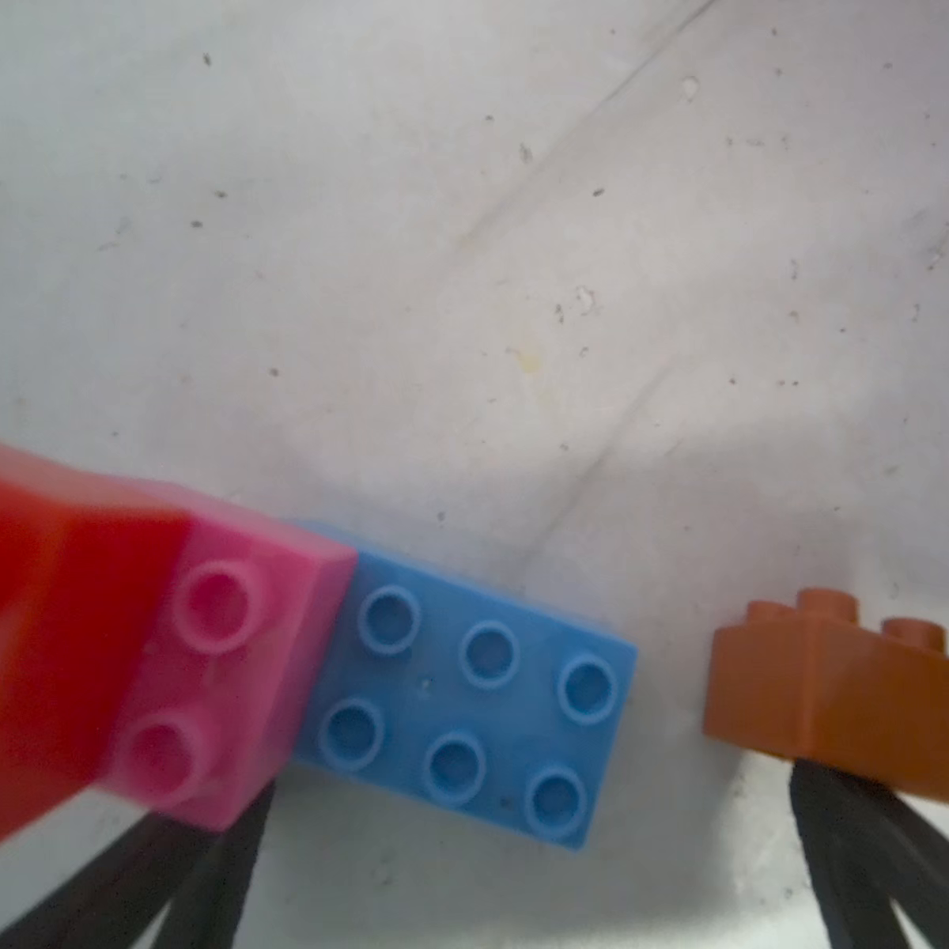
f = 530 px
Does the pink brick at (205, 733) appear to the left or to the right of the blue brick at (468, 693) in the frame? -> left
Gripper should back off from the pink brick at (205, 733). Down or up in the image? -> down
